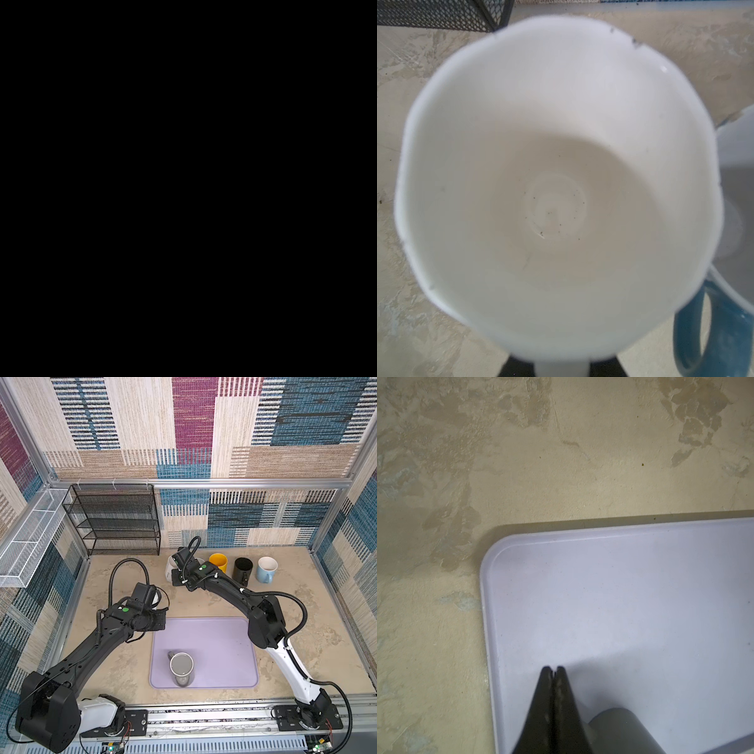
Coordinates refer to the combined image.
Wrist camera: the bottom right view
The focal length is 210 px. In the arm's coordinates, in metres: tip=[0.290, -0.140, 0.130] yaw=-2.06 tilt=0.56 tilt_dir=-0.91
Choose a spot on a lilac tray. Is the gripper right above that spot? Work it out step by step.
Lilac tray: at (658, 589)
Where the gripper would land: (529, 620)
Error right in the image ≈ 0.143 m
Error up in the image ≈ 0.024 m
Image right, in the arm's axes = (cos(yaw), sin(yaw)) = (cos(-2.06), sin(-2.06)) = (-0.470, -0.883)
Image up, in the arm's axes = (-sin(yaw), cos(yaw)) = (0.883, -0.470)
Move = error right × image right + error up × image up = 0.143 × (-0.470, -0.883) + 0.024 × (0.883, -0.470) = (-0.046, -0.138) m
Target = tip + move = (0.290, -0.140) + (-0.046, -0.138) = (0.244, -0.278) m
Length of the move = √((-0.046)² + (-0.138)²) = 0.145 m
Lined up (within 0.02 m)? 0.145 ≥ 0.02, so no
